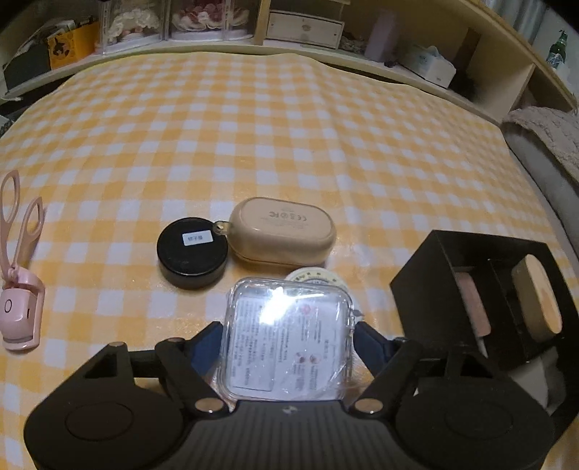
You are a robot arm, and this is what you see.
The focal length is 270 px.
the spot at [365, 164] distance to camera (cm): 27.4
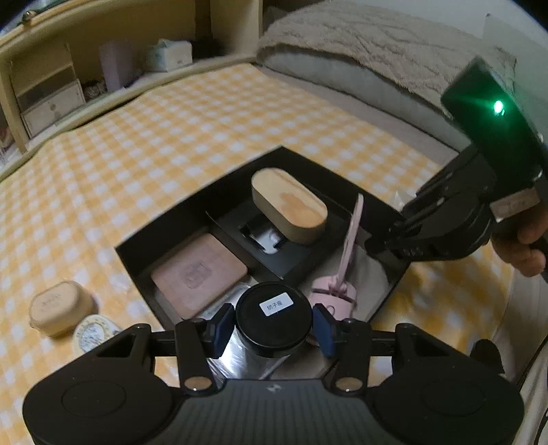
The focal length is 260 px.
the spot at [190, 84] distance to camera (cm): 47.7
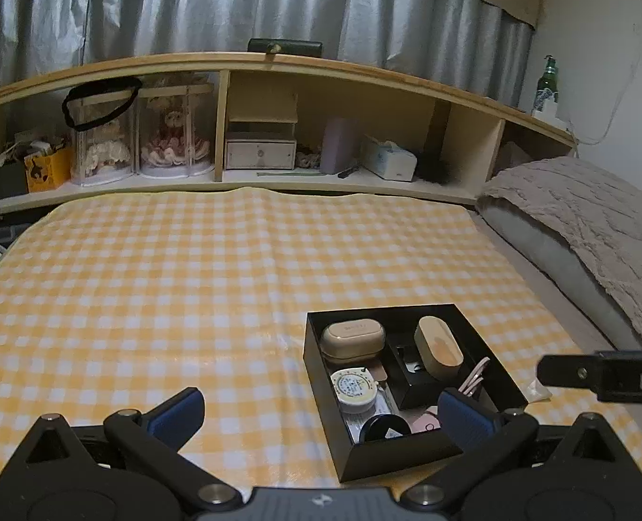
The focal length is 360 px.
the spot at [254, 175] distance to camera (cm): 79.0
